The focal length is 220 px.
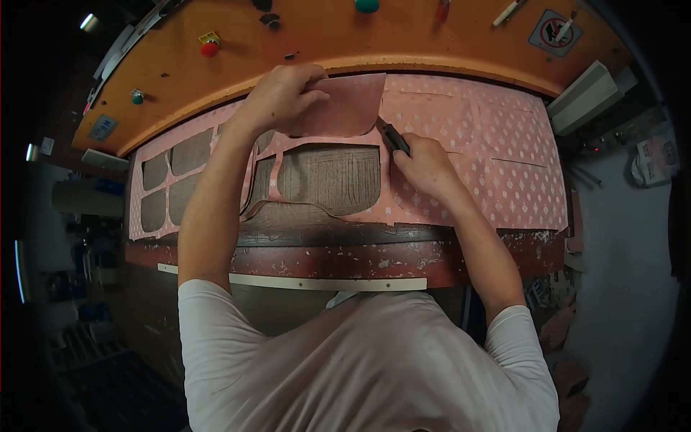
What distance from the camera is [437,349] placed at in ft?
0.694

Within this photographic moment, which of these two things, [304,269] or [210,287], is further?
[304,269]

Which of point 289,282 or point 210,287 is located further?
point 289,282

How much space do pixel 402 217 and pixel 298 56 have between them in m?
0.402

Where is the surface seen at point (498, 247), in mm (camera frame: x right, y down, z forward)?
(211, 31, 261)

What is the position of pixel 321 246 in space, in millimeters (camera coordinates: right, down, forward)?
(-60, 41, 456)

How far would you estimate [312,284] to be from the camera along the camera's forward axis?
441 millimetres

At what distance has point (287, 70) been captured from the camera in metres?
0.206

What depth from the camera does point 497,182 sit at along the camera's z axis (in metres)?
0.379

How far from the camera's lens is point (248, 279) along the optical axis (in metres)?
0.487

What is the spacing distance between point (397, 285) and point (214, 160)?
37.3 cm

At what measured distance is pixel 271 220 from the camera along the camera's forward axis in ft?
1.469

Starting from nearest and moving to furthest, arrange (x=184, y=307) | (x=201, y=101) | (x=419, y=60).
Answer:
(x=184, y=307)
(x=419, y=60)
(x=201, y=101)

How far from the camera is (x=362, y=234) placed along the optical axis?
42.9 cm

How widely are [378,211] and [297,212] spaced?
16.2 cm

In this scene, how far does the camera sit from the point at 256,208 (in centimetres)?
45.1

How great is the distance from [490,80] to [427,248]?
1.453 ft

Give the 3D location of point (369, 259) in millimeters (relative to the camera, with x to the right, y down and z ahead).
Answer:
(38, 68, 442)

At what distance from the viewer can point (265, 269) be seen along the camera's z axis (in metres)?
0.479

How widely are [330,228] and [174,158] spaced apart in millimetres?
569

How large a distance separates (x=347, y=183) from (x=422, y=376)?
35.3 cm

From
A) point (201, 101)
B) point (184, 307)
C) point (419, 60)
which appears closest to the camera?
point (184, 307)

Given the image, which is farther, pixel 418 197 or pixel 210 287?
pixel 418 197
